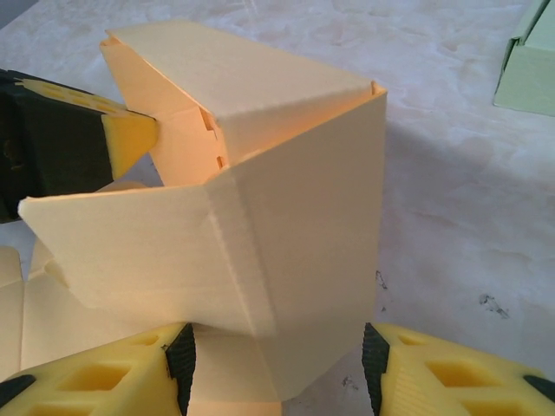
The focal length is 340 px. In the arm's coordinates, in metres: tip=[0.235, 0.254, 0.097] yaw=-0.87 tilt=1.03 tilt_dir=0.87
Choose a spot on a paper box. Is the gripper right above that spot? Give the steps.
Paper box: pixel (526, 81)
Where the gripper would land: (285, 344)
Error right in the picture ≈ 0.131 m
Error up in the picture ≈ 0.146 m
Picture right, in the arm's axes = (cos(yaw), sin(yaw)) = (cos(-0.87), sin(-0.87)) = (0.645, -0.764)
Picture up, in the arm's axes = (-sin(yaw), cos(yaw)) = (0.764, 0.645)
Move = error right * picture right + error up * picture up = 0.131 * (0.645, -0.764) + 0.146 * (0.764, 0.645) = (0.196, -0.006) m
New position = tip + move = (0.235, 0.254) + (0.196, -0.006) = (0.431, 0.248) m
Length of the move = sqrt(0.196^2 + (-0.006)^2) = 0.196 m
Lined up (within 0.02 m)? 0.196 >= 0.02, so no
